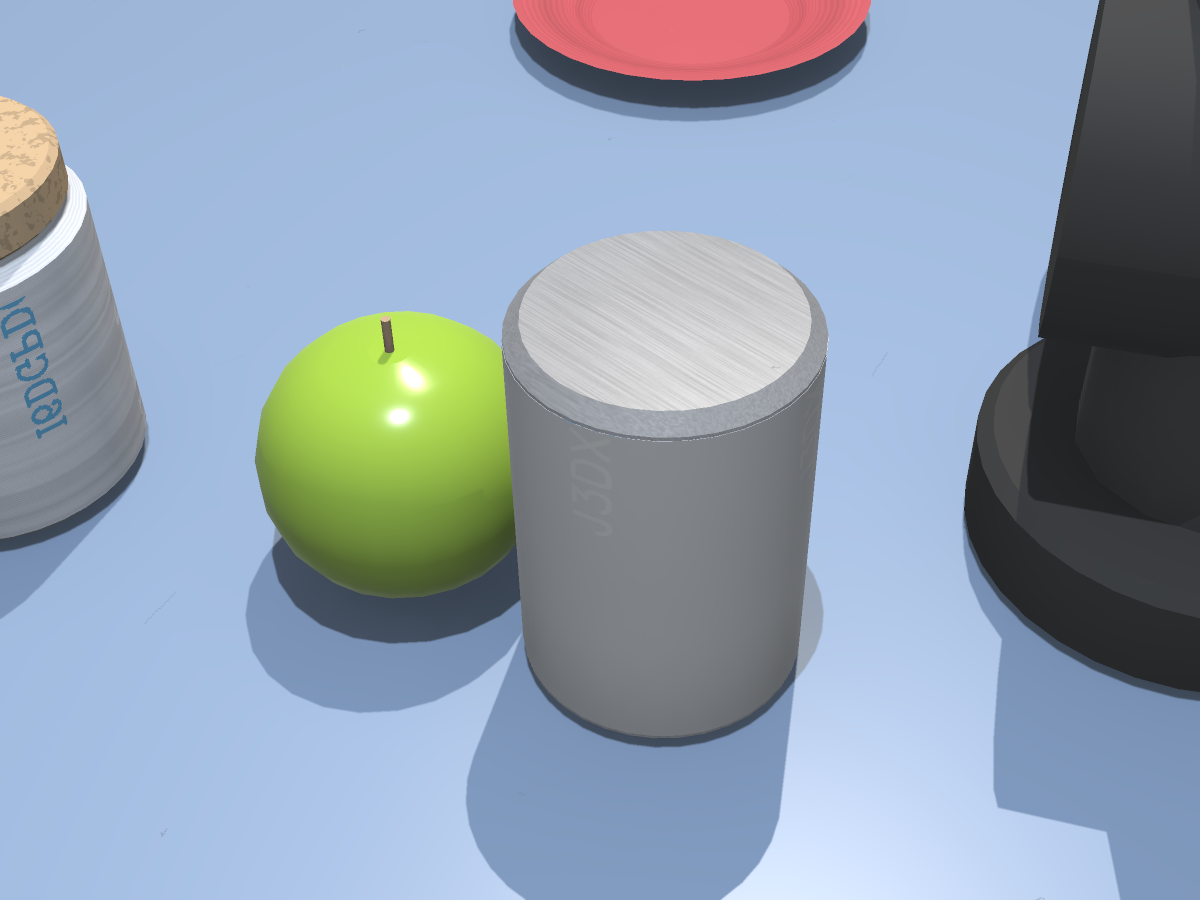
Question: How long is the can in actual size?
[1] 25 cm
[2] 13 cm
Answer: 2

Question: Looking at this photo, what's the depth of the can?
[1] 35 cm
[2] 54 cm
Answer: 1

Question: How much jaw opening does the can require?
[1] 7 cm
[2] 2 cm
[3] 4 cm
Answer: 1

